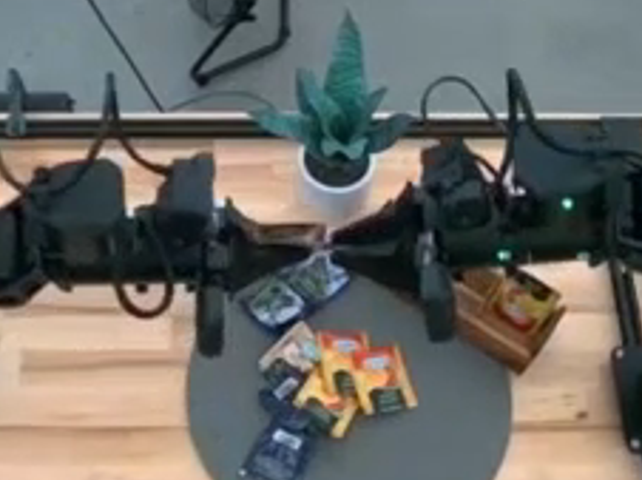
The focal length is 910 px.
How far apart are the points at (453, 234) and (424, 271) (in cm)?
4.5
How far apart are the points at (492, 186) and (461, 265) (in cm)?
6.7
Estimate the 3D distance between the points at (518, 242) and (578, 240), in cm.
4.3
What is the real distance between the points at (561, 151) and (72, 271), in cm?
38.5
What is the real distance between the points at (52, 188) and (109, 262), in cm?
9.1
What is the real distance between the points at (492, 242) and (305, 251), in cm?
15.6
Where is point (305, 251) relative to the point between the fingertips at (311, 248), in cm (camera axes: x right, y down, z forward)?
-0.5, 0.3, -0.9
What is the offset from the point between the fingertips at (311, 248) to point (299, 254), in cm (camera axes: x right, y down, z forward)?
-1.0, 0.5, -0.9
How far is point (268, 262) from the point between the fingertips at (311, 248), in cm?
4.0
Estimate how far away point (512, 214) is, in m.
0.69
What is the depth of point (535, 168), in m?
0.62
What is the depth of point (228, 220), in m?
0.77
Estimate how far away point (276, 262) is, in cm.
76.1
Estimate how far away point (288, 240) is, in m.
0.76
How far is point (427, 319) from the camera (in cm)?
66.2
